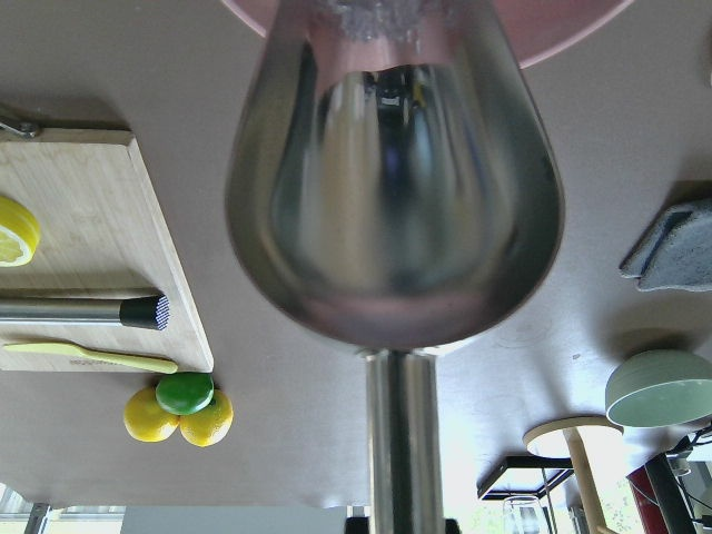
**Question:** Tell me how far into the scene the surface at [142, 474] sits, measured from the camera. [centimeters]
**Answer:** 93.5 cm

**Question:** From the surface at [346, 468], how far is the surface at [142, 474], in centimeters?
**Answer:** 37.1 cm

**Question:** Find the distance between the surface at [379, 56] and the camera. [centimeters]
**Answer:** 13.8 cm

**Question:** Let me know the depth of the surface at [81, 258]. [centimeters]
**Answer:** 43.1 cm

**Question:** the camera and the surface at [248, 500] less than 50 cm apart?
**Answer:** no

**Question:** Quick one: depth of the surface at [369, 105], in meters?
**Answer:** 0.131 m

